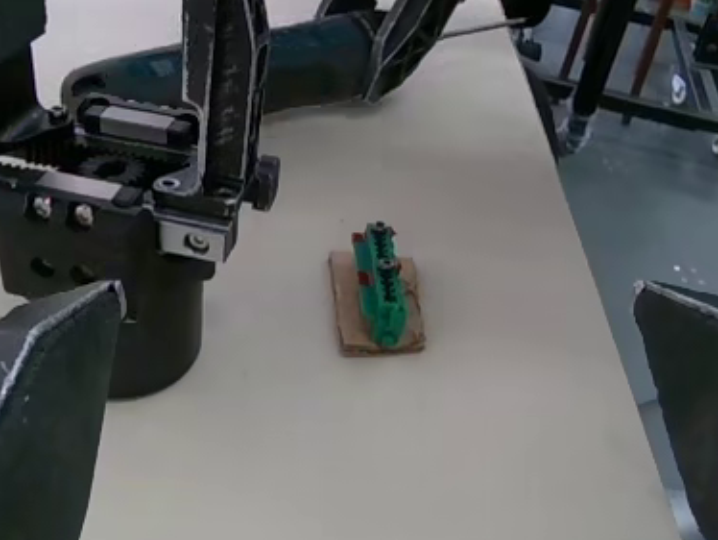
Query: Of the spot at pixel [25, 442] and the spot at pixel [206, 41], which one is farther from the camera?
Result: spot at pixel [206, 41]
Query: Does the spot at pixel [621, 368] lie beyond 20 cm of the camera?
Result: yes
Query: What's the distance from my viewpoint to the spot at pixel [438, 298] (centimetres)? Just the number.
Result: 26.7
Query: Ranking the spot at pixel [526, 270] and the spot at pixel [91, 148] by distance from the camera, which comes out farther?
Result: spot at pixel [526, 270]
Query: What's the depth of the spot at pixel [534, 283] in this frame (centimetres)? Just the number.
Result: 28.3
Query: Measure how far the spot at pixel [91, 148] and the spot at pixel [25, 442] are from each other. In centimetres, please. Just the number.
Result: 14.4
